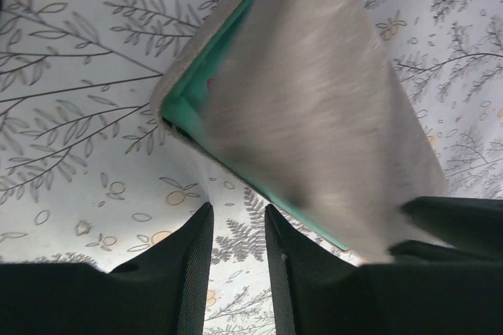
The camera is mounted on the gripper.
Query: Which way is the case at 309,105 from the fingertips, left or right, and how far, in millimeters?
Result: 29mm to the right
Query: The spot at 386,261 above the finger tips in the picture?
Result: no
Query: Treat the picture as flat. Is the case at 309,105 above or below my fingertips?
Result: above
